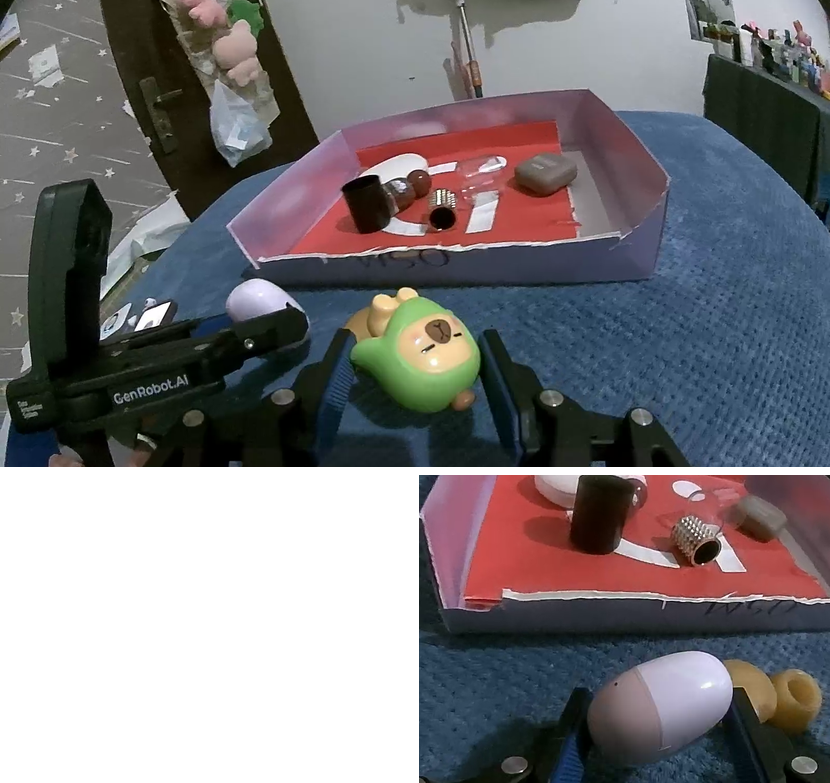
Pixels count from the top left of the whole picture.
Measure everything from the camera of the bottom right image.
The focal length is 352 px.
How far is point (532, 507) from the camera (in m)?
0.243
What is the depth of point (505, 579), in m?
0.184
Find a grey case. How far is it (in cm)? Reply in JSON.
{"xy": [761, 518], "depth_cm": 29.7}
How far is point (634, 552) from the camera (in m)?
0.238
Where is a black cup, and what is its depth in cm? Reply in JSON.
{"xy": [601, 512], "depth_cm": 20.3}
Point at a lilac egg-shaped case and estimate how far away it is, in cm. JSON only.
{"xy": [660, 706], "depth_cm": 9.2}
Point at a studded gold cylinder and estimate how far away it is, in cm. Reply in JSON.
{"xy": [695, 541], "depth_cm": 23.4}
